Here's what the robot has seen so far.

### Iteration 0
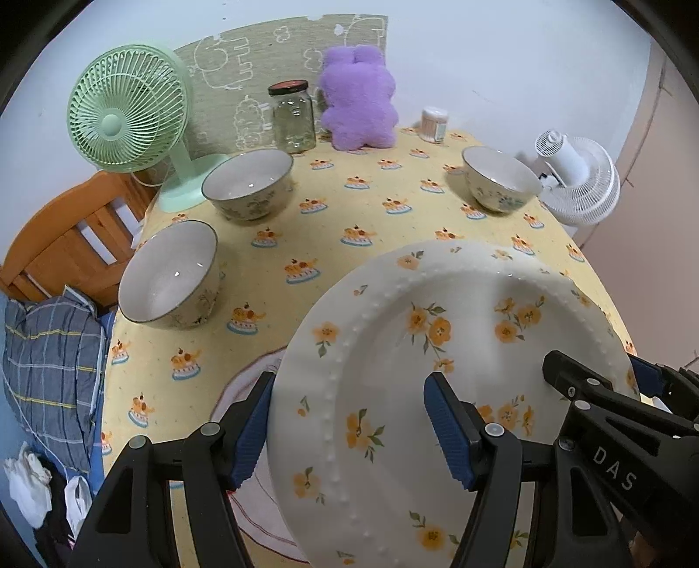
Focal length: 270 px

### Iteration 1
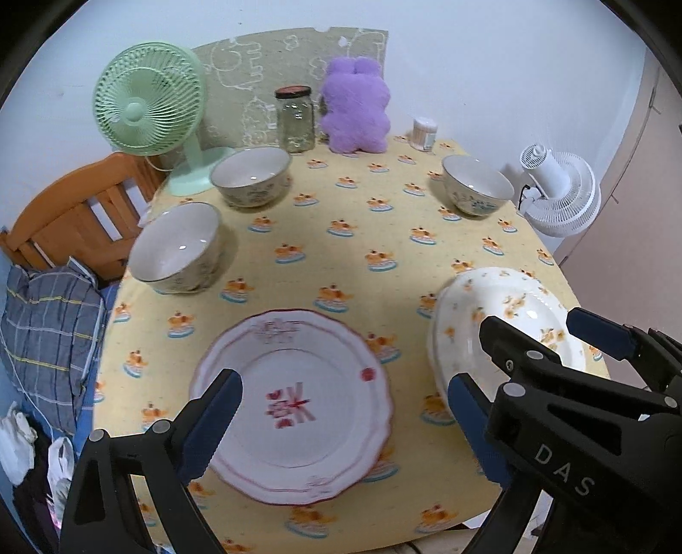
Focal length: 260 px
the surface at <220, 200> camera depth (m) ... 0.412
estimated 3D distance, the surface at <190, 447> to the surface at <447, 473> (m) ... 0.227
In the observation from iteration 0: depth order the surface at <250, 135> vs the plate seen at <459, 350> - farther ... surface at <250, 135>
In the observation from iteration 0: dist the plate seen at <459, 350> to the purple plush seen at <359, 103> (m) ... 0.439
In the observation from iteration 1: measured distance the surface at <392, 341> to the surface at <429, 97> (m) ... 0.593
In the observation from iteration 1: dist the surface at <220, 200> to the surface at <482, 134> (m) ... 0.696
